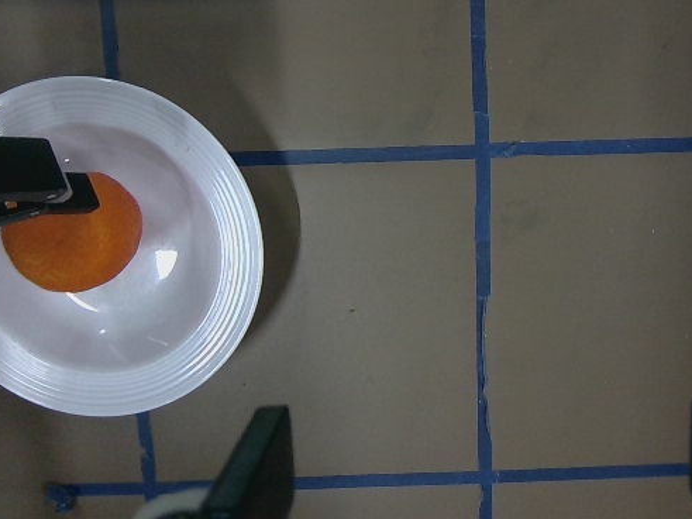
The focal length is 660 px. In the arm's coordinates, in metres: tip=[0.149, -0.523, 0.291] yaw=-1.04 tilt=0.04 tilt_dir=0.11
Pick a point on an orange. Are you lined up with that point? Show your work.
Orange: at (71, 254)
Where the gripper would land: (450, 232)
Gap right in the image ≈ -0.221 m
Gap up in the image ≈ 0.005 m (measured in the arm's xy plane; from this camera angle, the point appears below the landing spot)
Image right, in the arm's axes = (cos(yaw), sin(yaw)) = (cos(-1.04), sin(-1.04)) = (0.506, -0.862)
Image up, in the arm's axes = (-sin(yaw), cos(yaw)) = (0.862, 0.506)
Move = gap right · image right + gap up · image up = -0.221 · (0.506, -0.862) + 0.005 · (0.862, 0.506) = (-0.108, 0.193) m
Target = tip + move = (0.149, -0.523) + (-0.108, 0.193) = (0.041, -0.330) m
Length of the move = √((-0.108)² + 0.193²) = 0.221 m
Lined up (within 0.02 m)? 0.221 ≥ 0.02, so no
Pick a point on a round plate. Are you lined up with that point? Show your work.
Round plate: at (117, 349)
Where the gripper would land: (450, 232)
Gap right in the image ≈ -0.229 m
Gap up in the image ≈ -0.072 m
Image right, in the arm's axes = (cos(yaw), sin(yaw)) = (cos(-1.04), sin(-1.04)) = (0.506, -0.862)
Image up, in the arm's axes = (-sin(yaw), cos(yaw)) = (0.862, 0.506)
Move = gap right · image right + gap up · image up = -0.229 · (0.506, -0.862) + (-0.072) · (0.862, 0.506) = (-0.178, 0.161) m
Target = tip + move = (0.149, -0.523) + (-0.178, 0.161) = (-0.029, -0.362) m
Length of the move = √((-0.178)² + 0.161²) = 0.240 m
Lined up (within 0.02 m)? 0.240 ≥ 0.02, so no
